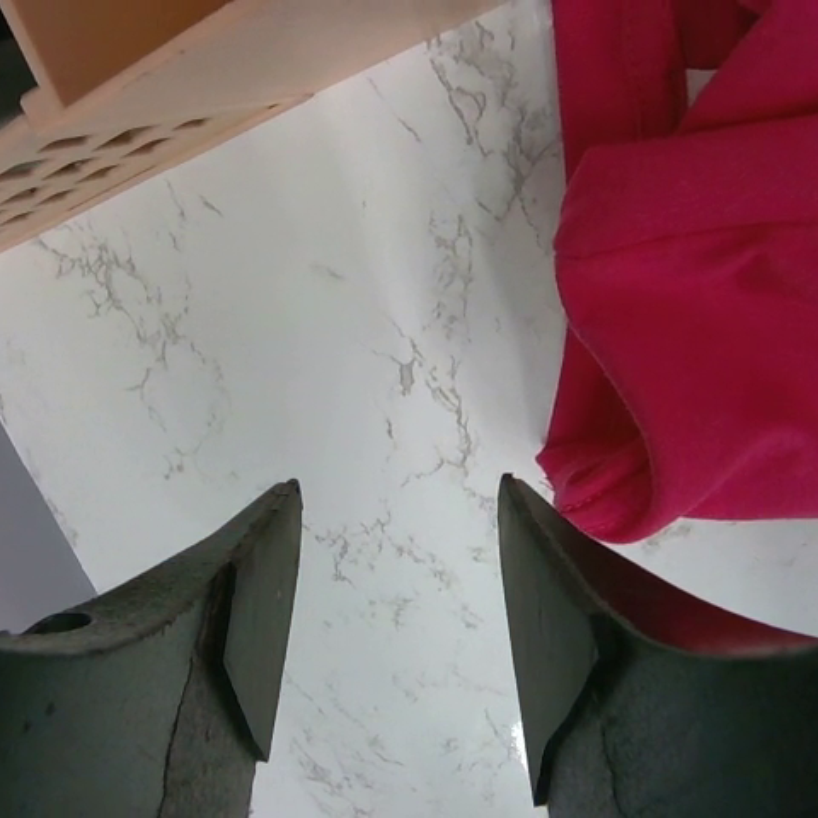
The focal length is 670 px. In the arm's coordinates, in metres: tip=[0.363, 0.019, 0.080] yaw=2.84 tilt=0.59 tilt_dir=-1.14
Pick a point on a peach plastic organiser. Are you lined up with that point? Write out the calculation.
Peach plastic organiser: pixel (147, 84)
Spot straight below the gripper: (489, 385)
Error right in the image ≈ -0.035 m
Error up in the image ≈ 0.082 m
Image right, in the arm's axes = (cos(yaw), sin(yaw)) = (cos(2.84), sin(2.84)) = (-0.955, 0.297)
Image up, in the arm's axes = (-sin(yaw), cos(yaw)) = (-0.297, -0.955)
Move = error right × image right + error up × image up = -0.035 × (-0.955, 0.297) + 0.082 × (-0.297, -0.955) = (0.009, -0.089) m
New position = tip + move = (0.363, 0.019) + (0.009, -0.089) = (0.372, -0.070) m
Length of the move = √(0.009² + (-0.089)²) = 0.089 m
Lined up (within 0.02 m)? 0.089 ≥ 0.02, so no
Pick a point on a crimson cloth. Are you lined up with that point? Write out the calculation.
Crimson cloth: pixel (748, 239)
Spot straight below the gripper: (489, 385)
Error right in the image ≈ 0.061 m
Error up in the image ≈ 0.053 m
Image right, in the arm's axes = (cos(yaw), sin(yaw)) = (cos(2.84), sin(2.84)) = (-0.955, 0.297)
Image up, in the arm's axes = (-sin(yaw), cos(yaw)) = (-0.297, -0.955)
Move = error right × image right + error up × image up = 0.061 × (-0.955, 0.297) + 0.053 × (-0.297, -0.955) = (-0.074, -0.032) m
New position = tip + move = (0.363, 0.019) + (-0.074, -0.032) = (0.289, -0.013) m
Length of the move = √((-0.074)² + (-0.032)²) = 0.081 m
Lined up (within 0.02 m)? 0.081 ≥ 0.02, so no
